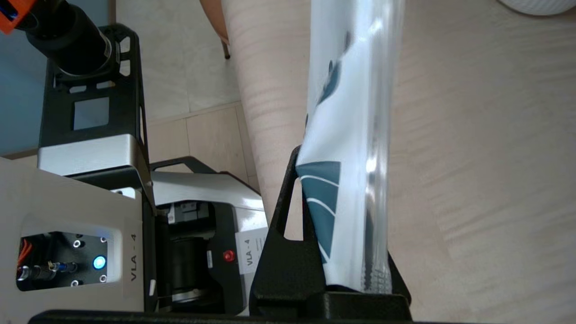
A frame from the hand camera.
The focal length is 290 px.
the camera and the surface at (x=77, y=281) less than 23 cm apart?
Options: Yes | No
No
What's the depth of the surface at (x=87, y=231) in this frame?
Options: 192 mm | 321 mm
321 mm
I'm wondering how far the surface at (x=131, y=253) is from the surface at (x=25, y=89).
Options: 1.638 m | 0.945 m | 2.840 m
0.945 m
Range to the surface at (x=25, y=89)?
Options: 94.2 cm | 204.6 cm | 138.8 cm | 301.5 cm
94.2 cm
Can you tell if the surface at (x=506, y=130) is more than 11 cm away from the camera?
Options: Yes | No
Yes
